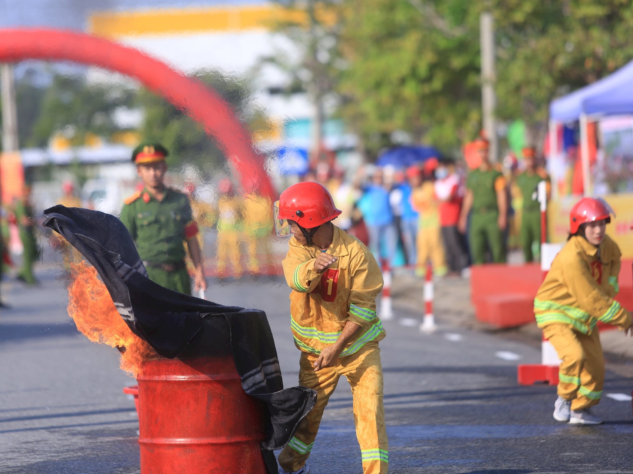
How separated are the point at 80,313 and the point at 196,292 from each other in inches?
104

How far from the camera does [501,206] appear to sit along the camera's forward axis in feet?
51.2

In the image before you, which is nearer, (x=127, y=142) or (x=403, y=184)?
(x=403, y=184)

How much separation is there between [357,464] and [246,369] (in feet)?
4.76

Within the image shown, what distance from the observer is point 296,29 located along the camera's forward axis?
43.2 m

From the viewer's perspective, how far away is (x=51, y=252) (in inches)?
219

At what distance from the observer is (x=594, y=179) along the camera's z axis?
1663 cm

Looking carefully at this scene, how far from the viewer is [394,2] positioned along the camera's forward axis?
85.5 ft

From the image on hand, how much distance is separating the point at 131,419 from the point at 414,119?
25426 mm

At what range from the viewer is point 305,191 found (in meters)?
5.12

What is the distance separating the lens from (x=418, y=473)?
578 cm

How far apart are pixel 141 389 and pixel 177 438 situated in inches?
12.6

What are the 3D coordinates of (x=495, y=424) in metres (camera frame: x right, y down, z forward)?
(1.27, 1.33, 7.12)

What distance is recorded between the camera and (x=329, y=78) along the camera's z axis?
4251cm

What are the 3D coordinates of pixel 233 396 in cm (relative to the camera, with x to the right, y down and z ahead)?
(-41, 78, 492)

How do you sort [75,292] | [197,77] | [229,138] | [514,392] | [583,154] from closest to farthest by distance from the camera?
1. [75,292]
2. [514,392]
3. [229,138]
4. [583,154]
5. [197,77]

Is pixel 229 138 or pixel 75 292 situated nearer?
pixel 75 292

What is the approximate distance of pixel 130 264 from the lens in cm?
508

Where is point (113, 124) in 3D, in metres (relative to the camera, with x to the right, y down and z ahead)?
(-7.07, -3.92, 35.01)

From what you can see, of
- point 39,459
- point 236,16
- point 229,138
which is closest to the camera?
point 39,459

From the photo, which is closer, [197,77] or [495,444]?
[495,444]

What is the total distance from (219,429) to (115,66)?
76.0 feet

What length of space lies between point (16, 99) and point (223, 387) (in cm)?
5512
